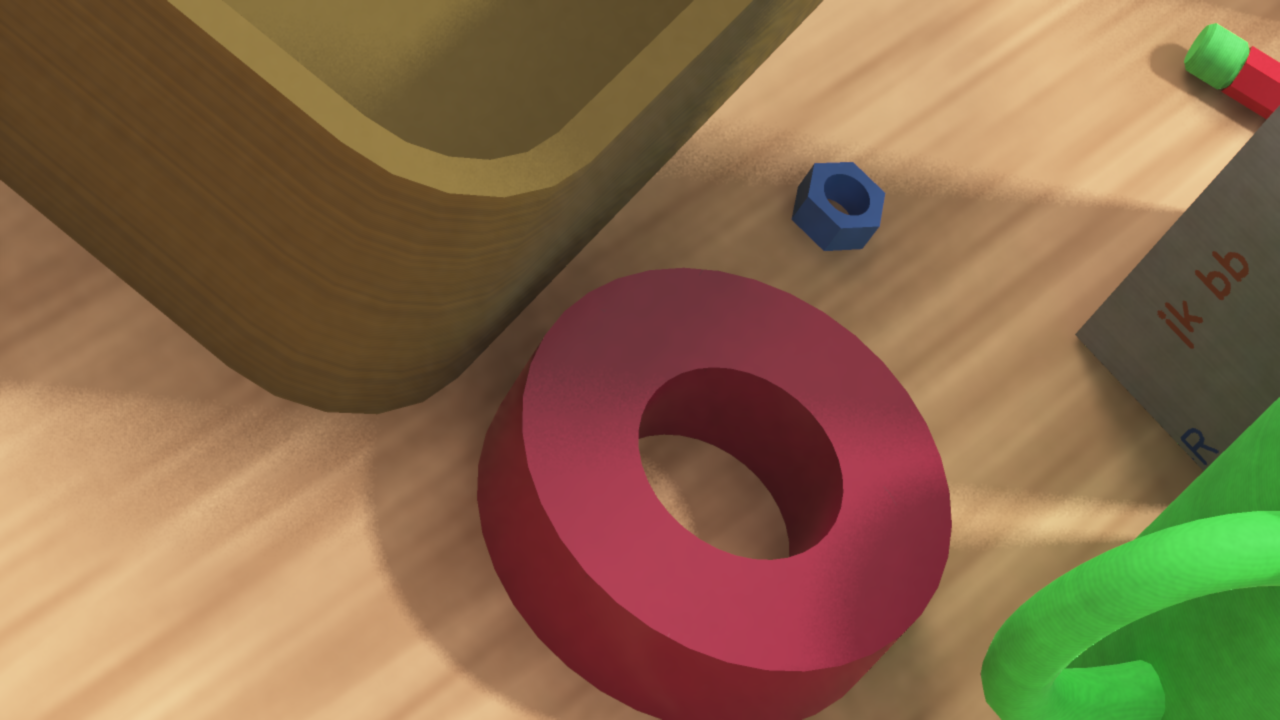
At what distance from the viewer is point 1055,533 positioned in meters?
0.46

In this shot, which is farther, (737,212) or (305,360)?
(737,212)

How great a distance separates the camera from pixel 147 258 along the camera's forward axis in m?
0.42

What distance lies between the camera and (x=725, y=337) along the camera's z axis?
0.43m

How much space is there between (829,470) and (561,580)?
4.8 cm

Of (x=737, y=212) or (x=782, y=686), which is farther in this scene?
(x=737, y=212)

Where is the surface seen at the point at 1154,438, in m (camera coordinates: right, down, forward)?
(0.084, 0.013, 0.484)

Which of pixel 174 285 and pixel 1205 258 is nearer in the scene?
pixel 174 285

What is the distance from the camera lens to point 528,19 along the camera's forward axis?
477mm

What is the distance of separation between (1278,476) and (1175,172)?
0.13 meters

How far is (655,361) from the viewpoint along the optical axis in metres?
0.43

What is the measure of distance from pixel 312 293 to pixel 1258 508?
133 millimetres

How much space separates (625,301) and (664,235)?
0.04 m

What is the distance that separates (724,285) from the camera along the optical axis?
0.44 meters

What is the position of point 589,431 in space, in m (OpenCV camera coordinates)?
(-0.007, 0.010, 0.416)

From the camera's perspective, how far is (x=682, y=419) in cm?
44.2

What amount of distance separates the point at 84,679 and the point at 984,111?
0.20 metres

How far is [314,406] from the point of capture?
42.3 centimetres

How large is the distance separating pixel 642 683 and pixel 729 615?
0.02m

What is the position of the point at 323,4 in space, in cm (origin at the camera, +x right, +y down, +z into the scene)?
(-4.9, -5.6, 46.2)

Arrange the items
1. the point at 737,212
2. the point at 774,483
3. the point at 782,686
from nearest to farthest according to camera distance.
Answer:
the point at 782,686 → the point at 774,483 → the point at 737,212

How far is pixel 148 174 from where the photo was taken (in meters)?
0.41

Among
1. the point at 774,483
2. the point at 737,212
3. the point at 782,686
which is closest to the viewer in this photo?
the point at 782,686
